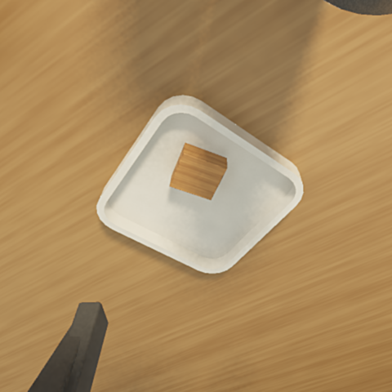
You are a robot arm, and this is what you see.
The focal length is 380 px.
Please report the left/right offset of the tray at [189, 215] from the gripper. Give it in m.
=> Left by 0.038 m
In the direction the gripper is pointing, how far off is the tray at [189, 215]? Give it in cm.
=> 14.3 cm
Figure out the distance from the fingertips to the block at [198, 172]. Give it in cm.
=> 13.9 cm
